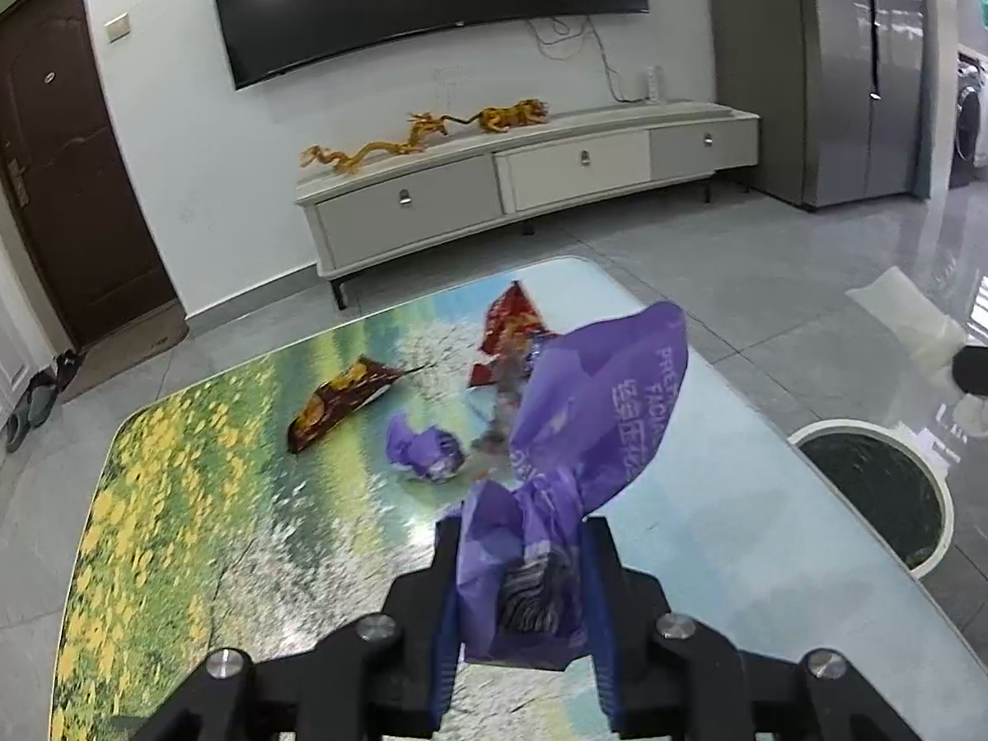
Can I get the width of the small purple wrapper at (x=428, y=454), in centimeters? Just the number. 3.3
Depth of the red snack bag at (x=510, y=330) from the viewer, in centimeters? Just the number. 39.5
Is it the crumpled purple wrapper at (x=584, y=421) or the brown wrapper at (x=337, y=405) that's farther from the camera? brown wrapper
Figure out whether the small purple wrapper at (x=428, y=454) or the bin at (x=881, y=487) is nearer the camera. small purple wrapper
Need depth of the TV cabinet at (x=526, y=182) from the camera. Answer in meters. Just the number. 1.602
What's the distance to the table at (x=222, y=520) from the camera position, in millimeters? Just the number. 329
